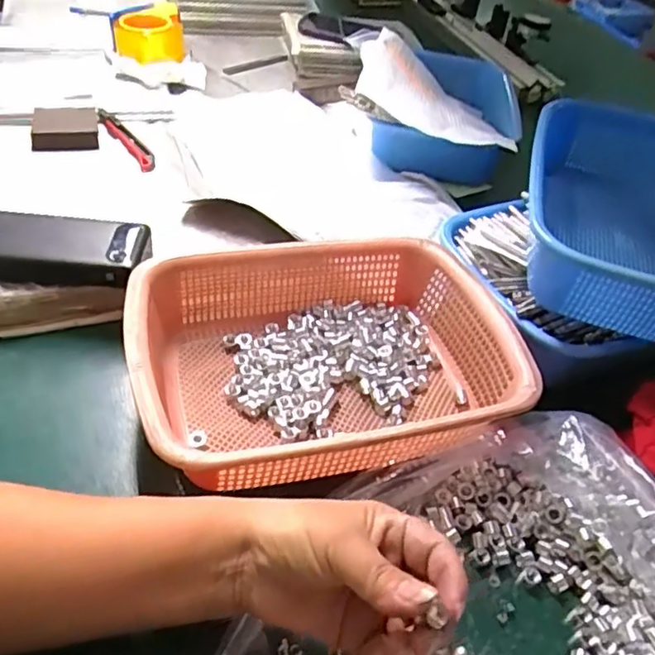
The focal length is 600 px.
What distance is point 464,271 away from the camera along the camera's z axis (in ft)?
1.77

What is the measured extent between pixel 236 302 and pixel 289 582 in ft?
0.92

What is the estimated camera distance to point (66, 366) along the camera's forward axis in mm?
509

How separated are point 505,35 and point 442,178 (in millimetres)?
510

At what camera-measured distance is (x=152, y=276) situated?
487 mm

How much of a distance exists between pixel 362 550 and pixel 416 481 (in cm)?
13.8

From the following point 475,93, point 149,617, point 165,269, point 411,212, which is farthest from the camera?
point 475,93

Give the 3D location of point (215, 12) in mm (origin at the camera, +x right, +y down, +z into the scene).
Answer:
(-198, -555, 1066)

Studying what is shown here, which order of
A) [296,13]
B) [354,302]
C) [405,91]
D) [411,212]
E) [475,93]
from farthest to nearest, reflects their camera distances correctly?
[296,13] > [475,93] > [405,91] > [411,212] > [354,302]

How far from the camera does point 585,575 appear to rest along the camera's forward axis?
413 mm

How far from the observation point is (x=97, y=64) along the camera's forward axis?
0.91m

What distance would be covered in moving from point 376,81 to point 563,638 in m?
0.64

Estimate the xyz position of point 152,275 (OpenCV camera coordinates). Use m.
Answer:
(-0.141, -0.042, 0.487)

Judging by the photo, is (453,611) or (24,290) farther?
(24,290)

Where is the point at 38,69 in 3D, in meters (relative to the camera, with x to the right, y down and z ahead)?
(-0.425, -0.380, 0.890)

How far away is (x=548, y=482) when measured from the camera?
45.0 cm

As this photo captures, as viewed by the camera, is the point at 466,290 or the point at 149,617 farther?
the point at 466,290

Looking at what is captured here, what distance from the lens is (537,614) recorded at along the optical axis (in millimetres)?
404

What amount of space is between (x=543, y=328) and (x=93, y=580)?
1.261 feet

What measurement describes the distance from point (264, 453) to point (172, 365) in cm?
15.7

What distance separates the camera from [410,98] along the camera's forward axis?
79.6 cm

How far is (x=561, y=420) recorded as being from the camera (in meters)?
0.46
